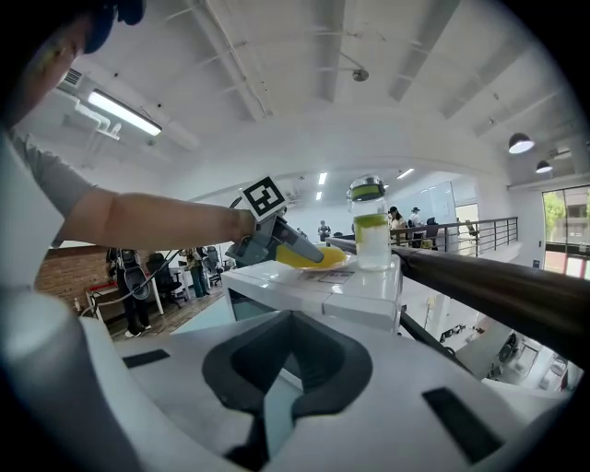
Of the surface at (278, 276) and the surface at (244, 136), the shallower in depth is the surface at (278, 276).
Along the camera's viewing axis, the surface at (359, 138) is 2.04 metres out.
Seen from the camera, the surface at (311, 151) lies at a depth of 2.13 metres.
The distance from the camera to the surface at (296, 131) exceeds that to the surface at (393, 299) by 1.96 metres.
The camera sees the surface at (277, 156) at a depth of 2.17 metres.
